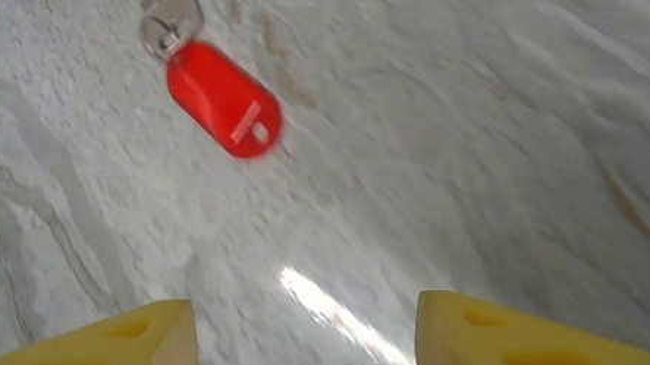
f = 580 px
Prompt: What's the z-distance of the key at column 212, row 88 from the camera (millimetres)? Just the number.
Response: 183

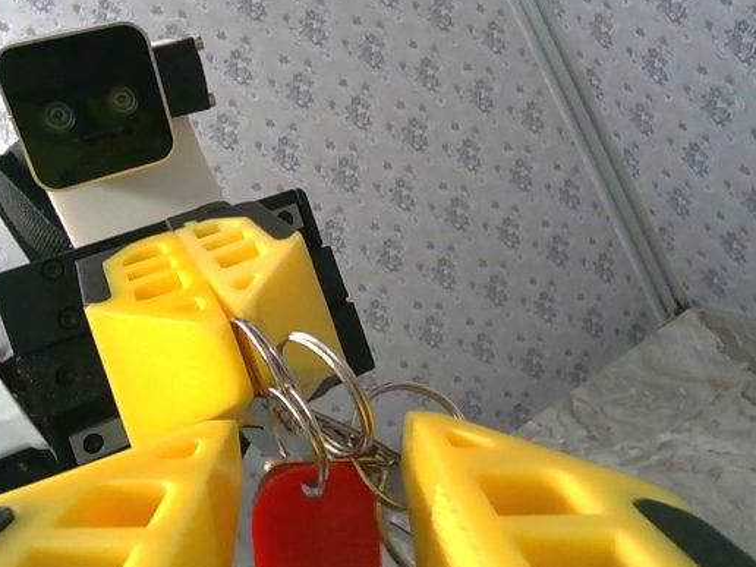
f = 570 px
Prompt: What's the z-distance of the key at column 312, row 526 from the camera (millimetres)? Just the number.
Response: 112

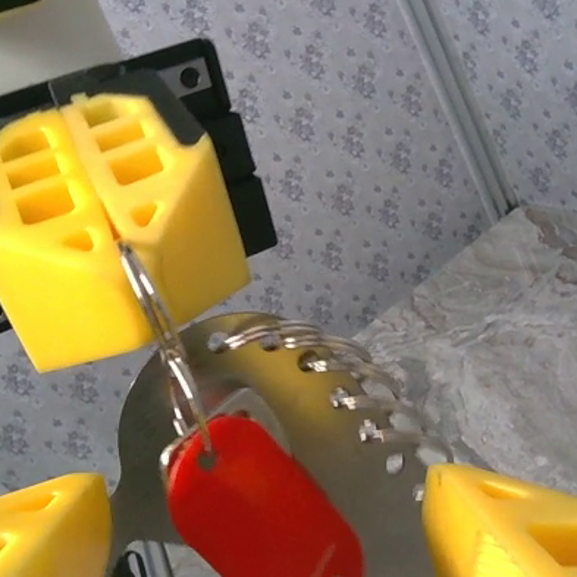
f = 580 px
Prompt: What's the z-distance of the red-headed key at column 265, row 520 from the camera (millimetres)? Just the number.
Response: 93

